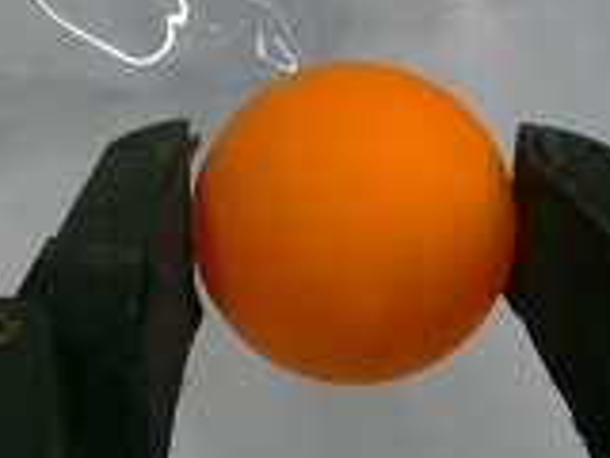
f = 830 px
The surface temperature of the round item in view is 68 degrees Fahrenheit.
<question>Which is at a greater distance from the camera, the orange ball at column 356, row 219 or pixel column 97, row 5? Reply in plain English.</question>
<answer>Pixel column 97, row 5 is farther.</answer>
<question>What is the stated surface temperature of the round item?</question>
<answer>68 degrees Fahrenheit</answer>
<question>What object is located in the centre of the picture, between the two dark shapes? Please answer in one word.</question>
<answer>Ball</answer>
<question>Which object, pixel column 371, row 146 or pixel column 501, row 364, has more distance to the camera? Reply in plain English.</question>
<answer>Pixel column 501, row 364, I'd say.</answer>
<question>distance from pixel column 566, row 59 to the orange ball at column 356, row 219? Reply in plain English.</question>
<answer>~252mm</answer>
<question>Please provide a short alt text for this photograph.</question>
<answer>An orange ball is positioned between the two dark jaws of a gripper against a grey background.</answer>
<question>Would you say pixel column 303, row 131 lies more than 35mm from where the camera is? Return a boolean.</question>
<answer>true</answer>
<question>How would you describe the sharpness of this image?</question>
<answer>The image is somewhat soft and lacks fine detail.</answer>
